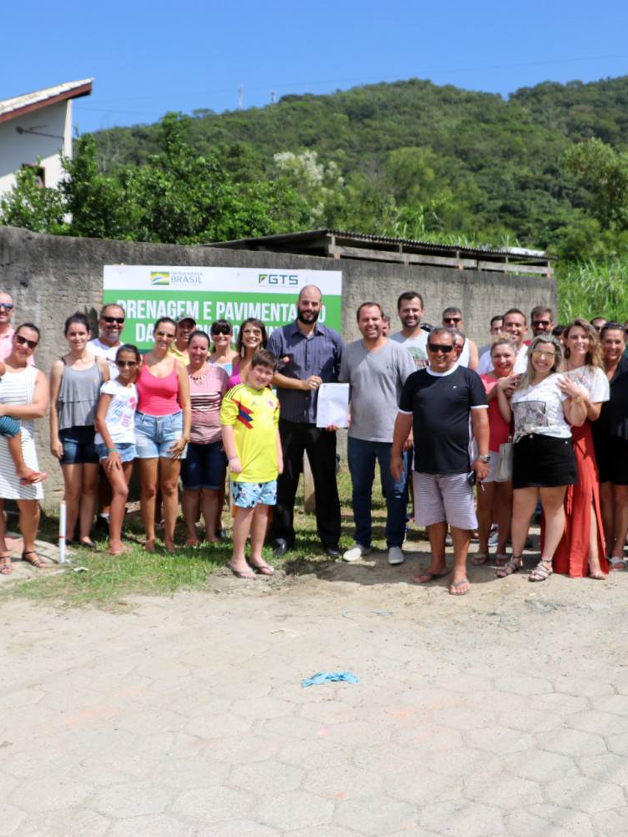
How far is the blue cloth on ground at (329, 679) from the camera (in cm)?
502.3
